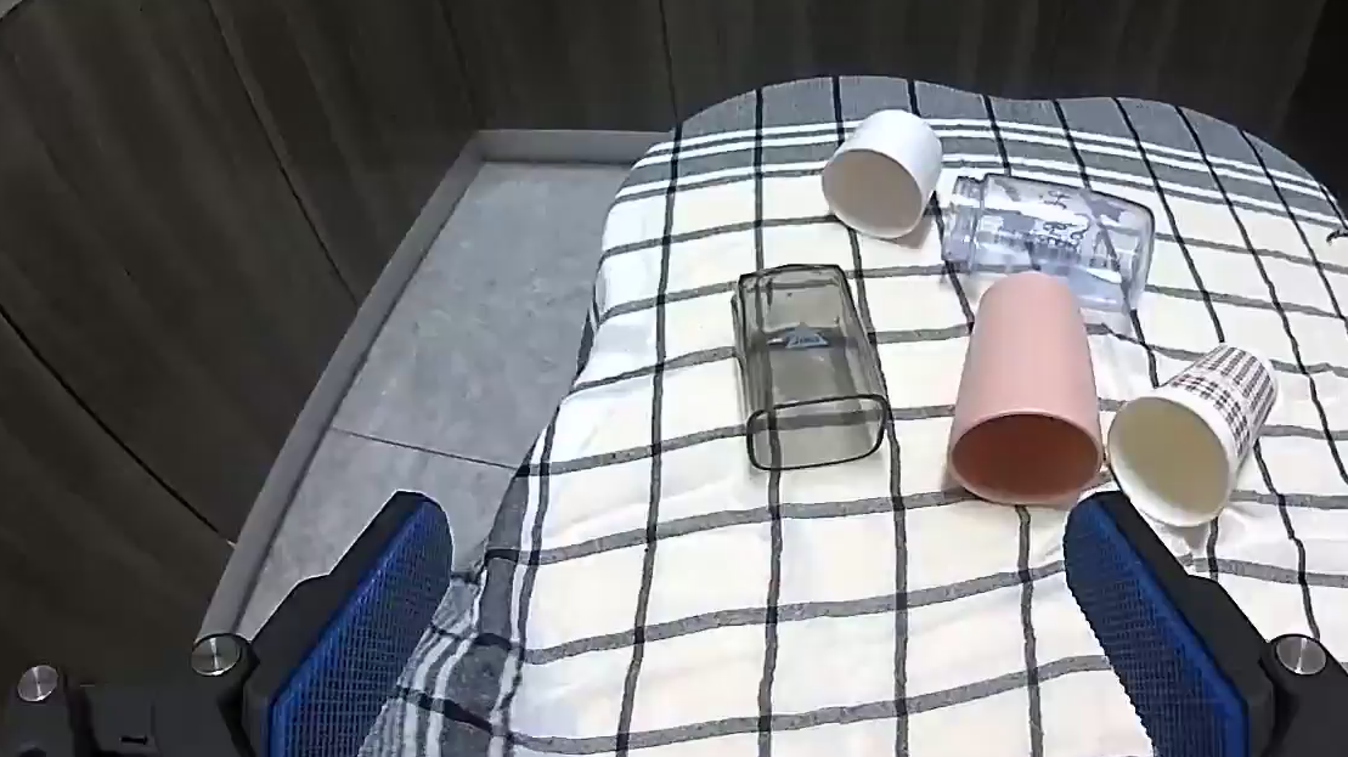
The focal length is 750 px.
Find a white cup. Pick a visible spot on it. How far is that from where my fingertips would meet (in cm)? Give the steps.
Where the fingertips would meet: at (754, 483), depth ≈ 13.1 cm
White cup: at (884, 171), depth ≈ 45.3 cm
Ahead = object depth - fingertip depth = 45.3 - 13.1 = 32.2 cm
Right of the fingertips ≈ 7.9 cm
Down from the fingertips ≈ -10.6 cm
Straight-line distance = sqrt(ahead^2 + right^2 + down^2) = sqrt(32.2^2 + 7.9^2 + (-10.6)^2) = 34.8 cm
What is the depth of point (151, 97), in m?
0.574
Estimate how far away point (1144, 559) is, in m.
0.086
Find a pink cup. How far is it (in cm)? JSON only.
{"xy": [1025, 440], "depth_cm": 35.7}
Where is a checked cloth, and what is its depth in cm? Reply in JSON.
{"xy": [735, 747], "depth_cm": 27.5}
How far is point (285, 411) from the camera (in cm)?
84.9
